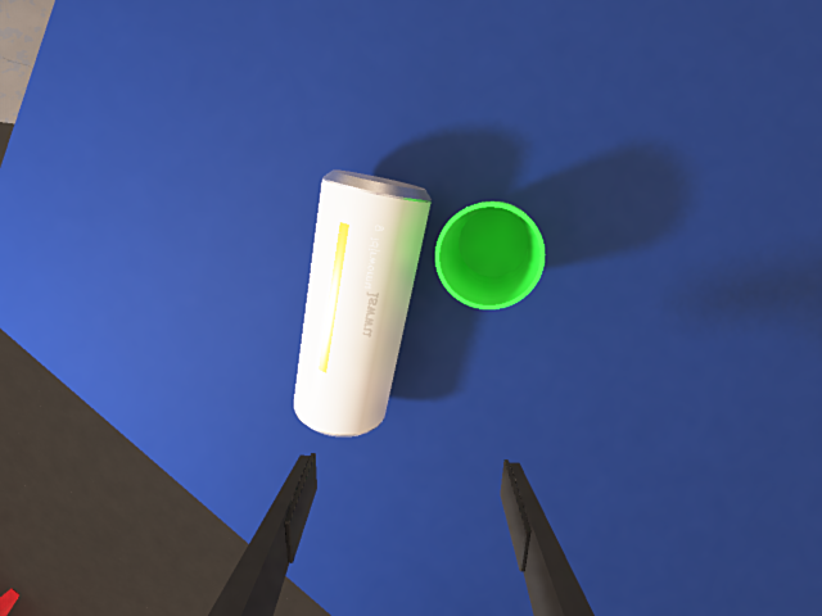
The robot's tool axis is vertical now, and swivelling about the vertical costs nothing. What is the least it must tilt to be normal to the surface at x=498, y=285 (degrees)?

~84 degrees.

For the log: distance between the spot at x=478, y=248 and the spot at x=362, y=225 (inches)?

~2.7in.

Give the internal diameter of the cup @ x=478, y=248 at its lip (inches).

~1.6in.

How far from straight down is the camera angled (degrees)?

~21 degrees.

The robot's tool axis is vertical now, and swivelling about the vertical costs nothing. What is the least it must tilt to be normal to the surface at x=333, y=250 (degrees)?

~19 degrees.

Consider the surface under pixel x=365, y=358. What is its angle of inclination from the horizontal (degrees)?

~35 degrees.

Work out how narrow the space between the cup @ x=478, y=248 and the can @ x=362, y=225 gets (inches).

~0.5in.

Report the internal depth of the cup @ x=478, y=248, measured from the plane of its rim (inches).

~1.8in.

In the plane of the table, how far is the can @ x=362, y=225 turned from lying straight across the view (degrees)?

~78 degrees.

